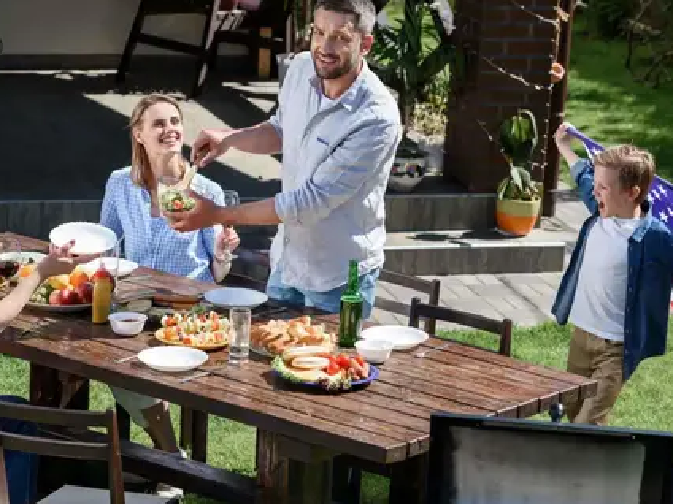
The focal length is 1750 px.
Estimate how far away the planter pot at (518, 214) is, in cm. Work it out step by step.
Opposite edges: (495, 216), (539, 216)
True size: about 25.6 cm
Apparent size = 539 - 495 = 44 px
Depth = focal length * true size / apparent size = 1750 * 25.6 / 44 = 1018.2 cm
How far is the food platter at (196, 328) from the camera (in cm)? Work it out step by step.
Opposite edges: (154, 332), (230, 332)
True size: about 25.2 cm
Apparent size = 230 - 154 = 76 px
Depth = focal length * true size / apparent size = 1750 * 25.2 / 76 = 580.3 cm
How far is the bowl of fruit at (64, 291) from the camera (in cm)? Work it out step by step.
Opposite edges: (28, 304), (92, 292)
True size: about 22.9 cm
Apparent size = sqrt((92 - 28)^2 + (304 - 292)^2) = 65 px
Depth = focal length * true size / apparent size = 1750 * 22.9 / 65 = 616.5 cm
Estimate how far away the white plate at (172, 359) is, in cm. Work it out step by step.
Opposite edges: (136, 358), (209, 358)
True size: about 23.3 cm
Apparent size = 209 - 136 = 73 px
Depth = focal length * true size / apparent size = 1750 * 23.3 / 73 = 558.6 cm
